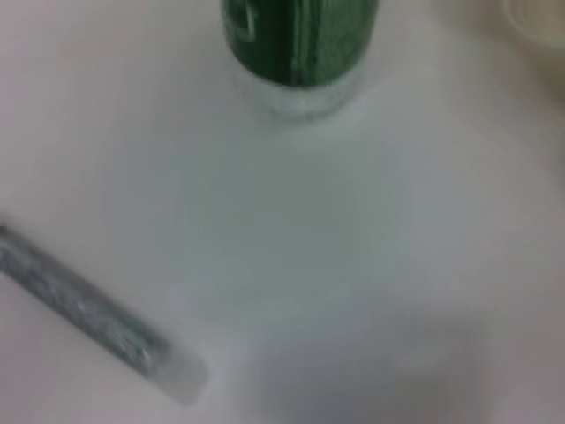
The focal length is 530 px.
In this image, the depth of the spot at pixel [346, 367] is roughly 20.4 cm.
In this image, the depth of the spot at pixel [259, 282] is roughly 21.3 cm.
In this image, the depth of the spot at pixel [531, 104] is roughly 23.8 cm.
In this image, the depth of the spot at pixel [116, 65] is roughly 24.1 cm.
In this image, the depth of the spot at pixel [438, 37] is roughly 24.7 cm.
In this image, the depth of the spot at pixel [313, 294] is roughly 21.2 cm.
